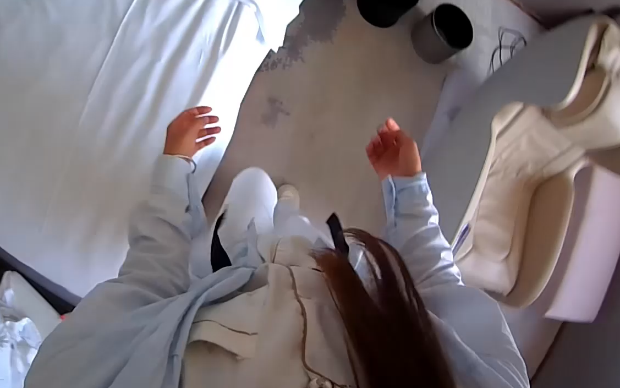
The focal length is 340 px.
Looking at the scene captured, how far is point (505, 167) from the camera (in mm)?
1204

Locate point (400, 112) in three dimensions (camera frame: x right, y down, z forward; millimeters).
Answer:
(426, -354, 1485)

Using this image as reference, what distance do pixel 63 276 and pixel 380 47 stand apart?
152.7 cm

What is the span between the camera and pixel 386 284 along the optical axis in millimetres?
317

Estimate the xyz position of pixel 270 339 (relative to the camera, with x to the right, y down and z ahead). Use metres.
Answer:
(-0.028, 0.127, 0.272)

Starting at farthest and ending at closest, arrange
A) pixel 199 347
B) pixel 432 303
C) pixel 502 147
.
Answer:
pixel 502 147, pixel 432 303, pixel 199 347

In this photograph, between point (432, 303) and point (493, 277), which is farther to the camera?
point (493, 277)

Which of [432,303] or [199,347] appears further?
[432,303]

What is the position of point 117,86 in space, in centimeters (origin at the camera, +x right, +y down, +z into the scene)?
(-49.7, -27.1, 74.0)

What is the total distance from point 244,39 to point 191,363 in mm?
815

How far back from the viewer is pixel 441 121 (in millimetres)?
1371

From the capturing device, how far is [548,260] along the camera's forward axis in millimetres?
1202

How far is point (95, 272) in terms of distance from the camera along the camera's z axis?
0.764m

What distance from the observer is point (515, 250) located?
122.1 cm

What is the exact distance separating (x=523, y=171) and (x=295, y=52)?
112.1 centimetres

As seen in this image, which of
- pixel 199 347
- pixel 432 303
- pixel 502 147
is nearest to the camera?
pixel 199 347

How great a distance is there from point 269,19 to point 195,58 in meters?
0.245

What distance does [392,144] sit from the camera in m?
0.563

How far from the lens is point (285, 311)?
0.316 meters

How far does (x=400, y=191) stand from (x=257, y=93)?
1.033 meters

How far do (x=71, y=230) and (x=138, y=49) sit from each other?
53.3cm

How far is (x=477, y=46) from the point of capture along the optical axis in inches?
59.76
